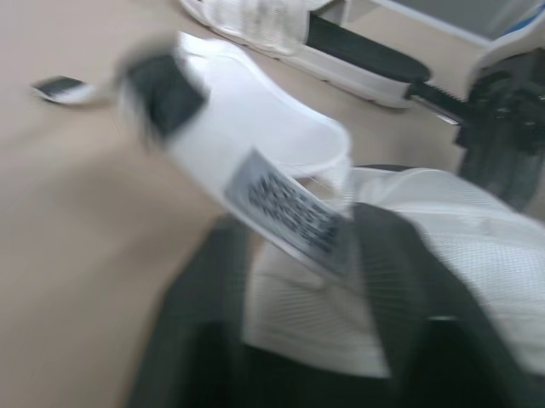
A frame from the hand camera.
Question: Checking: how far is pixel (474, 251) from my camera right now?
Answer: Approximately 0.101m

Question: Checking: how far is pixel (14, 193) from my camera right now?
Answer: Approximately 0.133m

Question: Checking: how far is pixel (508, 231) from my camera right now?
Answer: Approximately 0.108m

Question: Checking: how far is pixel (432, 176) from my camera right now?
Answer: Approximately 0.133m

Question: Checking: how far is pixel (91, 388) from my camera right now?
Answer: Approximately 0.093m

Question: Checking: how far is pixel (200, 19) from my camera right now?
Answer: Approximately 0.304m

